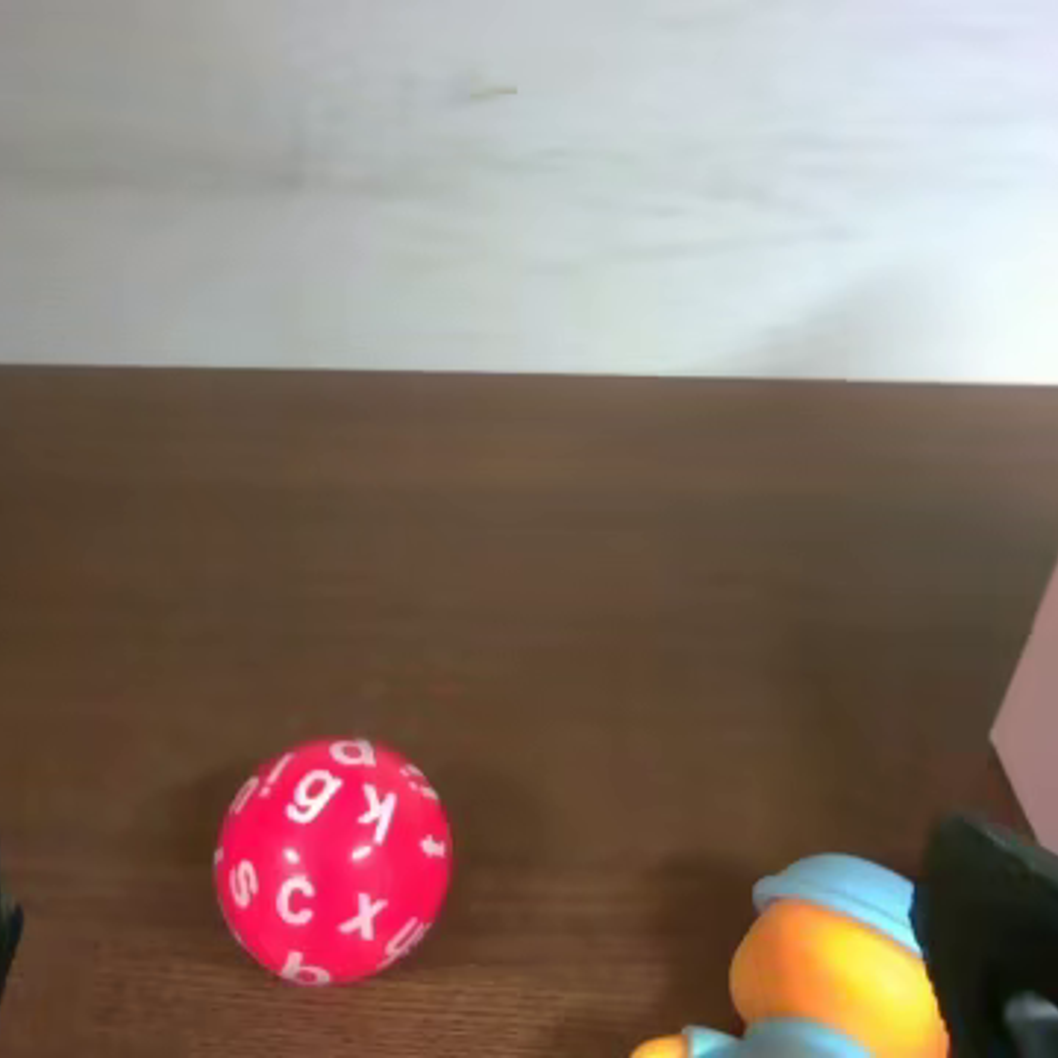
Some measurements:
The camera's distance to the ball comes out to 239 mm.
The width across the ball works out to 61 mm.
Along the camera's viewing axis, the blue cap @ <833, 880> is 236 mm out.
